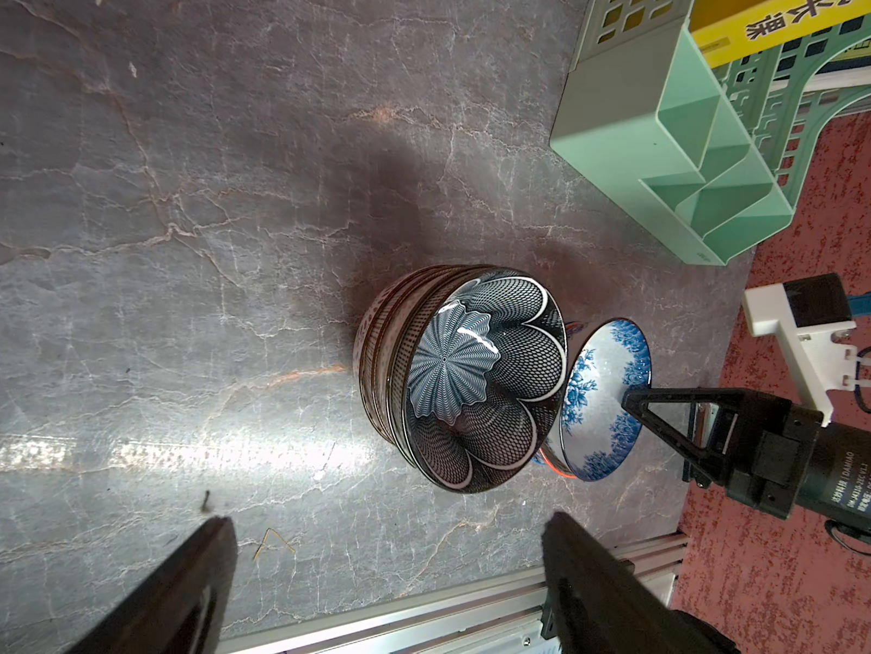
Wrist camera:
How far ahead of your fingertips is the blue bowl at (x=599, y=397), counting only the way the gripper faces?
200 millimetres from the fingertips.

State the lateral offset of the blue bowl with respect to the gripper tips.
Roughly 188 millimetres to the right for the blue bowl.

